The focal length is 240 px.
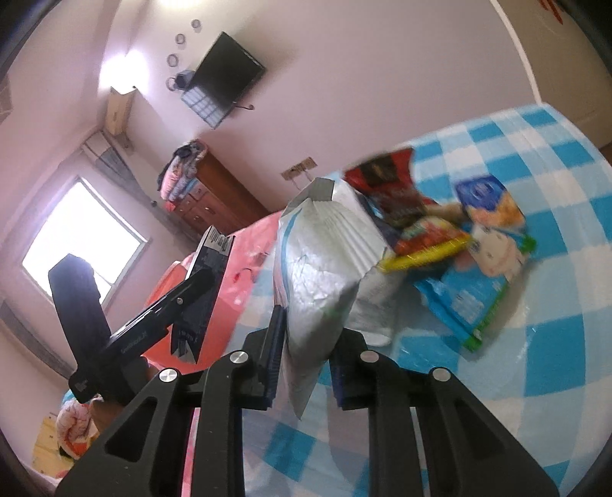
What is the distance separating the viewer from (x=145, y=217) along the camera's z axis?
2380 millimetres

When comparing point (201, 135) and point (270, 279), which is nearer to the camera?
point (270, 279)

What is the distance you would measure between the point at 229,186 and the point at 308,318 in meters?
2.219

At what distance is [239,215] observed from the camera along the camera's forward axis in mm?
2115

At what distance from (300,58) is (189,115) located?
3.829 feet

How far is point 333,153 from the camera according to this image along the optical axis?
5.098 feet

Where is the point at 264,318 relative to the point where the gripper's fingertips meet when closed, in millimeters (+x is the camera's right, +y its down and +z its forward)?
(-67, 63, 214)

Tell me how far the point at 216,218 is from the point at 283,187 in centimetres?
78.1

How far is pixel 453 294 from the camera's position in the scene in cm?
14.6

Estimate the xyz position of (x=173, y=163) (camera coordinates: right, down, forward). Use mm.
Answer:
(-1166, -777, 1685)

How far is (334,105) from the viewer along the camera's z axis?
1.241 meters

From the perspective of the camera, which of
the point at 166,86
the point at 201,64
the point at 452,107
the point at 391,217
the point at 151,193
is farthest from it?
the point at 151,193

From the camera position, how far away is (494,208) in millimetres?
165

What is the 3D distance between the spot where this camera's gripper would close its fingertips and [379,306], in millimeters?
97

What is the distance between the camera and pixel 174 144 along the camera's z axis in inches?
77.96

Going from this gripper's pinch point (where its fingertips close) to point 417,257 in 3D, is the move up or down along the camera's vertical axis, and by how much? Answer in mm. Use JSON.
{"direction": "up", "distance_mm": 33}

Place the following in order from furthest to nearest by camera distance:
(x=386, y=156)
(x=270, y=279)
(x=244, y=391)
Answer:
(x=270, y=279) > (x=386, y=156) > (x=244, y=391)

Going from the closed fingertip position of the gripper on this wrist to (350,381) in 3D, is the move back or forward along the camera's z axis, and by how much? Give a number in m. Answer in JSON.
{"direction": "back", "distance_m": 0.060}

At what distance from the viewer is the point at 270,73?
1165 millimetres

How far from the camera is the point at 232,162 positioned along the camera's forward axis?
196.8 cm

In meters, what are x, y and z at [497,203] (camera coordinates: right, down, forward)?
(0.178, -0.047, 0.166)

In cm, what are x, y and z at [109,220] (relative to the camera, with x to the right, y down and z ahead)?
(-243.8, -39.7, 211.3)

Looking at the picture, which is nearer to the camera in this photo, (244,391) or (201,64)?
(244,391)

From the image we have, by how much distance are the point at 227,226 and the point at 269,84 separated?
1.433 metres

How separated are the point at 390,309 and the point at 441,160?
247 millimetres

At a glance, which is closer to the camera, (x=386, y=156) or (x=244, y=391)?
(x=244, y=391)

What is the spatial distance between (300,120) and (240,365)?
1638mm
